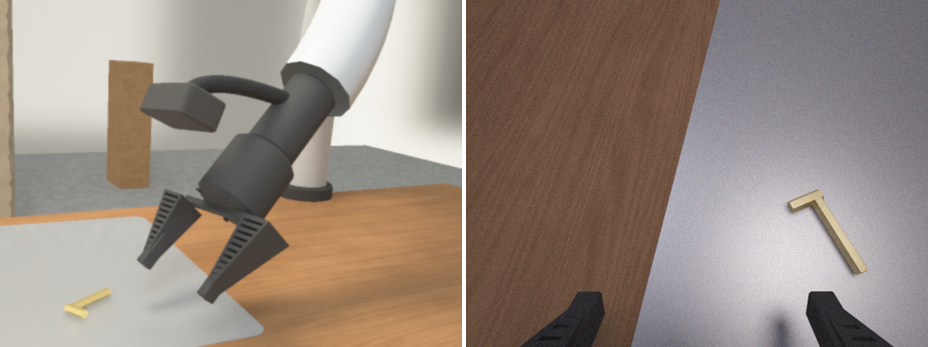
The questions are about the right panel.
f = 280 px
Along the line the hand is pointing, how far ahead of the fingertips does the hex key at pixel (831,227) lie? around 4.6 centimeters
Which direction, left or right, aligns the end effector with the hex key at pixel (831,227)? right
